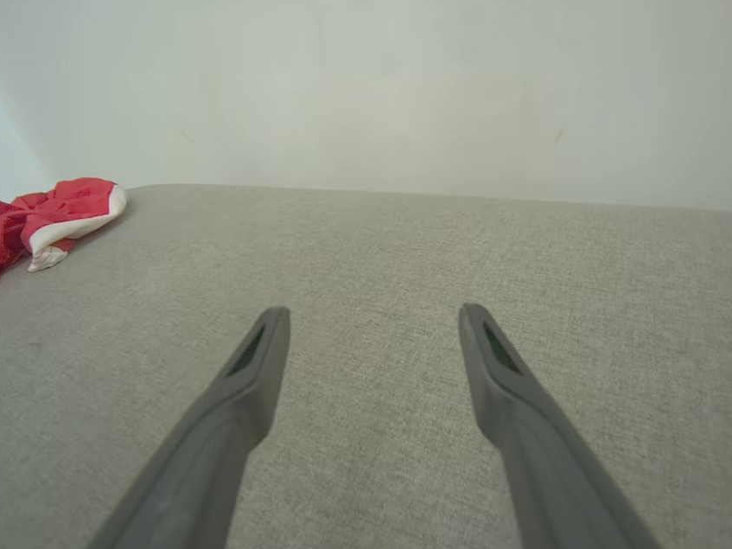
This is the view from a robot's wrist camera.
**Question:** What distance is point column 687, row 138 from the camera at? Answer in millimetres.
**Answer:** That's 370 mm.

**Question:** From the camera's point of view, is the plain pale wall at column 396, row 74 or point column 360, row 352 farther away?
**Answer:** That's the plain pale wall at column 396, row 74.

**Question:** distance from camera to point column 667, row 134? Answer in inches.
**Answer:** I'd estimate 14.8 in.

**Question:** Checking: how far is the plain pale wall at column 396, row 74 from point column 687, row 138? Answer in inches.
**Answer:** I'd say 11.6 in.

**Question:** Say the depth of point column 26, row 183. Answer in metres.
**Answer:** It's about 1.050 m away.

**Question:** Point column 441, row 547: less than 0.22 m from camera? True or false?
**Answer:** True.

